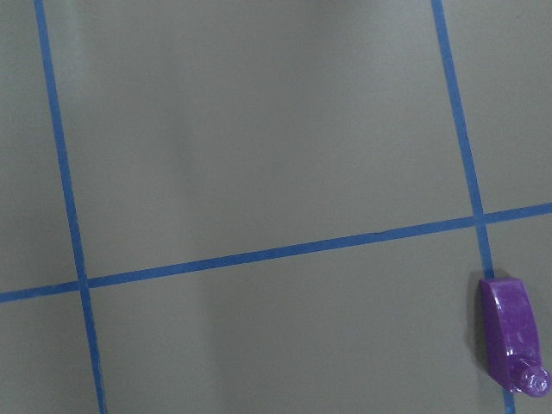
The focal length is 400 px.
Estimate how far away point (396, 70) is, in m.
0.396
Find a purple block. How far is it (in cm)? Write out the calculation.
Location: (516, 368)
Opposite edges: (486, 345), (536, 331)
Apparent size = √((536 - 486)² + (345 - 331)²) = 52 px
True size ≈ 4.6 cm
Distance from the camera = focal length × true size / apparent size = 400 × 4.6 / 52 = 35.4 cm
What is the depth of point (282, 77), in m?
0.404
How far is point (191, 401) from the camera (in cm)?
40.8
